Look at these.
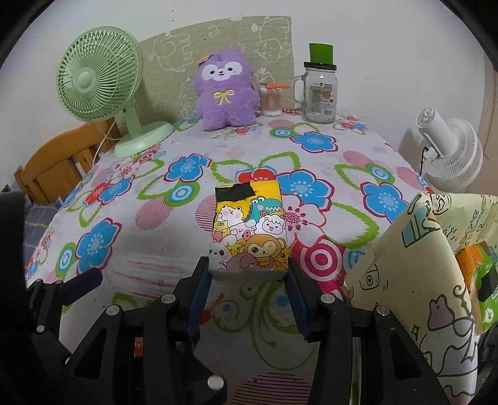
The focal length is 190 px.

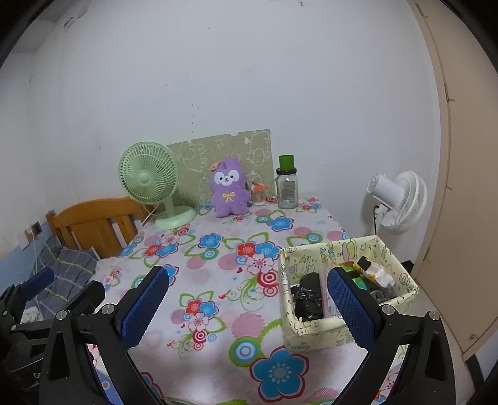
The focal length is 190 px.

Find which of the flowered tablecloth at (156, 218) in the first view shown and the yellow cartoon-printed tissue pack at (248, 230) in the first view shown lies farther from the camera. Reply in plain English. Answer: The flowered tablecloth lies farther out.
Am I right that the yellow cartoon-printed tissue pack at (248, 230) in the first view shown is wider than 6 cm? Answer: No
